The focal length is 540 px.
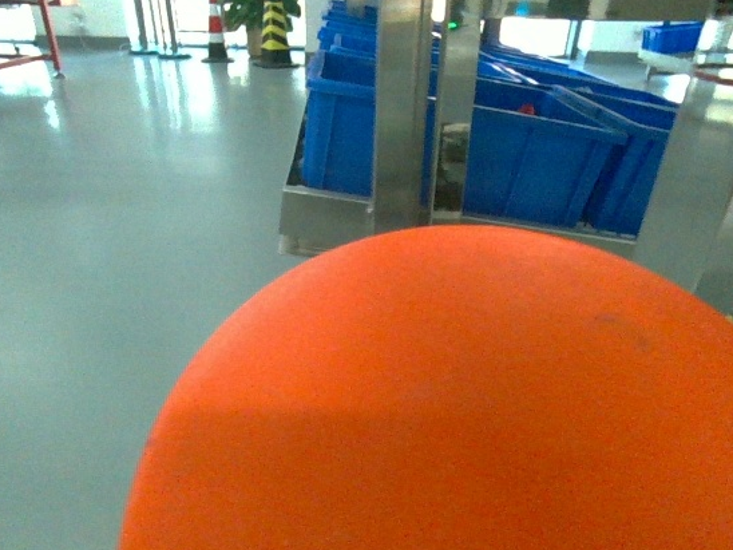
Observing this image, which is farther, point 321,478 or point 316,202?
point 316,202

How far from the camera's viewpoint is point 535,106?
109.2 cm

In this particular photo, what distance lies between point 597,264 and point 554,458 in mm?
40

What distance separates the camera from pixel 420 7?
2.068ft

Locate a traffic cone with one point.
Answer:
(216, 27)

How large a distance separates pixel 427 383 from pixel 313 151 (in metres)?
0.777

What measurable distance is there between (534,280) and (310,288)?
1.40 inches

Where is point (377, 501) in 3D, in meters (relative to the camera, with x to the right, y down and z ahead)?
(0.001, 0.026, 0.061)

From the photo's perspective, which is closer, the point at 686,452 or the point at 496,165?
the point at 686,452

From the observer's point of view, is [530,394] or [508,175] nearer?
[530,394]

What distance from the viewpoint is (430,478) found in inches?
2.44

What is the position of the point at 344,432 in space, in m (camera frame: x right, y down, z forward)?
(-0.003, 0.020, 0.066)

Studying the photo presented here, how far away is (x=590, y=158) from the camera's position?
0.829m

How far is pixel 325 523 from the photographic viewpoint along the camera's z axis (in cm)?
6.0

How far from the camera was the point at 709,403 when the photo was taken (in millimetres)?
71

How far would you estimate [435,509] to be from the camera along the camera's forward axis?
6.0 centimetres

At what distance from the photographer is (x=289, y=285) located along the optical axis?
0.092 metres
